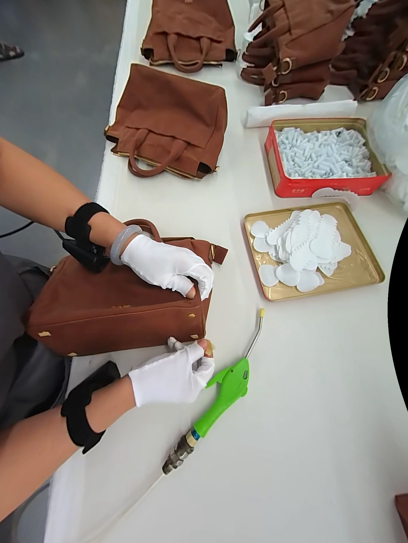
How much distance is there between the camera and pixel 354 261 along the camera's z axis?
41.4 centimetres

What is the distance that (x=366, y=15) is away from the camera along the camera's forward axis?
526 mm

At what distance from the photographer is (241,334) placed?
1.182 feet

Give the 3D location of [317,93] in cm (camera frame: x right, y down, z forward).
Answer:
(33.8, -53.1, 58.3)

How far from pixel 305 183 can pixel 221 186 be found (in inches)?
7.41

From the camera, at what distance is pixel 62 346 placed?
0.294 meters

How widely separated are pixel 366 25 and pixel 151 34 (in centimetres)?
61.8

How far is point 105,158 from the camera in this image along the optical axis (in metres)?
0.520

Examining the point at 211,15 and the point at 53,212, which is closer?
the point at 53,212

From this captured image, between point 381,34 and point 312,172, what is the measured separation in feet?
1.590

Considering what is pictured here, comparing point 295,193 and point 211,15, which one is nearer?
point 295,193

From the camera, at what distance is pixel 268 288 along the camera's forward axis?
39.2cm

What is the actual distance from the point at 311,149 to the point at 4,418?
29.87 inches

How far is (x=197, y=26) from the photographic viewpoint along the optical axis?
0.619 m

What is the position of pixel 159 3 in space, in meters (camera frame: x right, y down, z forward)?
(-0.138, -0.835, 0.608)

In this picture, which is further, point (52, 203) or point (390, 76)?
point (390, 76)

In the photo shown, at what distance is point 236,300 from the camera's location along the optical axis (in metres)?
0.381

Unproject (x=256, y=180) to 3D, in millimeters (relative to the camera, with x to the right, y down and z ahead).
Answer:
(129, -222, 477)

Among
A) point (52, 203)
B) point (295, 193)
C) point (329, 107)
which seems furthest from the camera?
point (329, 107)

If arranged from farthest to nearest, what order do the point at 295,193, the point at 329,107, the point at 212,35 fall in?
the point at 212,35 > the point at 329,107 > the point at 295,193

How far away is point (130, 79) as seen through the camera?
1.563 ft

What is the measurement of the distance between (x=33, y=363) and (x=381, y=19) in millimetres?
1102

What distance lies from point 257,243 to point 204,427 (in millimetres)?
342
